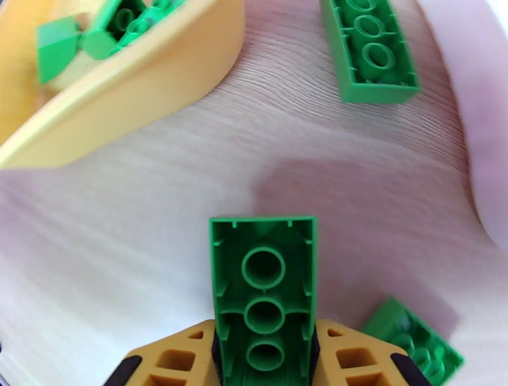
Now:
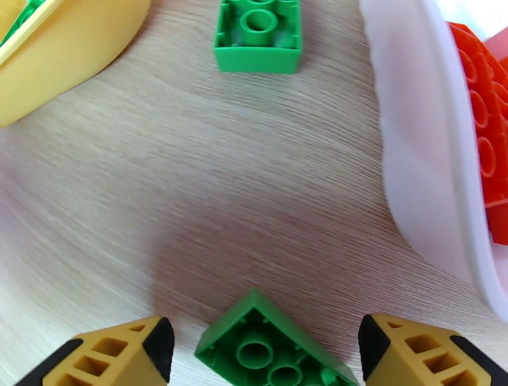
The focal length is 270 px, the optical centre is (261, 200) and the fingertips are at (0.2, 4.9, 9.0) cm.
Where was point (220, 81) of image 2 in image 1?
[339, 110]
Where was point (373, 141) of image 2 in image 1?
[461, 158]
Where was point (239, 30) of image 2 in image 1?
[364, 64]
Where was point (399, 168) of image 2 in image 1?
[492, 185]
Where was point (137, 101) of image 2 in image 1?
[254, 132]
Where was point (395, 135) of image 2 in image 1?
[488, 159]
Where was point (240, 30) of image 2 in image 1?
[365, 65]
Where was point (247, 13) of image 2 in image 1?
[366, 47]
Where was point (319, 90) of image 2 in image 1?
[419, 116]
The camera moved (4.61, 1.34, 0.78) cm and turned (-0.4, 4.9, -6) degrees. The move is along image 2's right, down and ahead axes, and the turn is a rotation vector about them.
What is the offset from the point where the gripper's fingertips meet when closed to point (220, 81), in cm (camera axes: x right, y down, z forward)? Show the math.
Same point in image 1: (339, 110)
Lens distortion: too large to triangulate
Estimated depth ≈ 10.4 cm
Right of the camera ≈ -1.7 cm
Down from the camera ≈ -5.0 cm
From the fingertips = (right, down, depth) - fingertips = (-1.7, -5.0, 10.4) - (0.2, 4.9, 9.0) = (-1.9, -9.9, 1.4) cm
Would the fingertips close on that exact spot? no
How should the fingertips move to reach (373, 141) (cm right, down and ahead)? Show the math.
Same point in image 1: (461, 158)
Lens distortion: too large to triangulate
Estimated depth ≈ 10.6 cm
Right of the camera ≈ 4.8 cm
Down from the camera ≈ -2.5 cm
From the fingertips = (right, down, depth) - fingertips = (4.8, -2.5, 10.6) - (0.2, 4.9, 9.0) = (4.6, -7.4, 1.6) cm
Would the fingertips close on that exact spot? no
